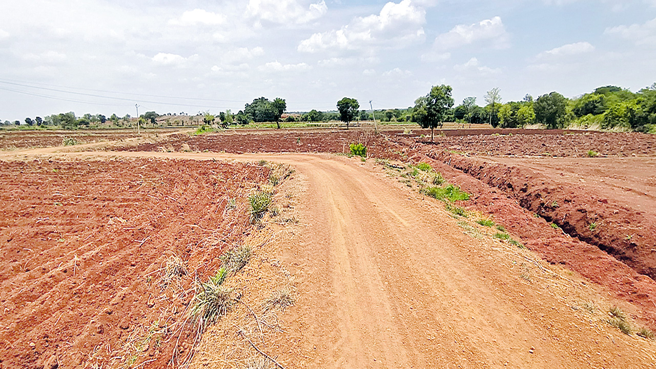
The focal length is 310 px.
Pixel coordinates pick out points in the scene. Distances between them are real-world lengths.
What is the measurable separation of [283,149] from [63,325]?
2527 cm

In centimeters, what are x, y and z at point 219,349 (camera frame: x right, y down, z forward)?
(-154, 234, 434)

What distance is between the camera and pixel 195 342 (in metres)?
4.59

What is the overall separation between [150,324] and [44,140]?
5439 centimetres

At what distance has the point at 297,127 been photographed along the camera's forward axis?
77.1m

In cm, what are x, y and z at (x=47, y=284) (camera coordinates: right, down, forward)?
(-567, 202, 620)

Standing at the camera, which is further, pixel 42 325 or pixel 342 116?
pixel 342 116

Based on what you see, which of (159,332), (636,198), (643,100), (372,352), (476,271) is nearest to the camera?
(372,352)

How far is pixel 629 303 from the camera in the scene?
5117mm

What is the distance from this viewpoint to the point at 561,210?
29.6ft

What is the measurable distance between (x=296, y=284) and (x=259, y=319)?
107 centimetres

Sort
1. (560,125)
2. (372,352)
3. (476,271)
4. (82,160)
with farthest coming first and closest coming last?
(560,125) > (82,160) > (476,271) > (372,352)

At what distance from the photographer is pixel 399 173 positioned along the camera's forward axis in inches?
587

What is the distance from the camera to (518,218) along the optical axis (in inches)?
372

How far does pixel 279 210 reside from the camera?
9586mm

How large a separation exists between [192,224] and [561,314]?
28.8 feet

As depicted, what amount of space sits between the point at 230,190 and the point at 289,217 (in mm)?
5177

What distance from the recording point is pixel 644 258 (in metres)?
6.14

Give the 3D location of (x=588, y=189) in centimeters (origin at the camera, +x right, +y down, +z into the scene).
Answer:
(891, 18, 1048)

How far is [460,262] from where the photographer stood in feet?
21.0

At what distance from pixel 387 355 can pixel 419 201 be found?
713 centimetres

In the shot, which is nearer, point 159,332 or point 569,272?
point 159,332

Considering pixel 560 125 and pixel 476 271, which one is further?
pixel 560 125
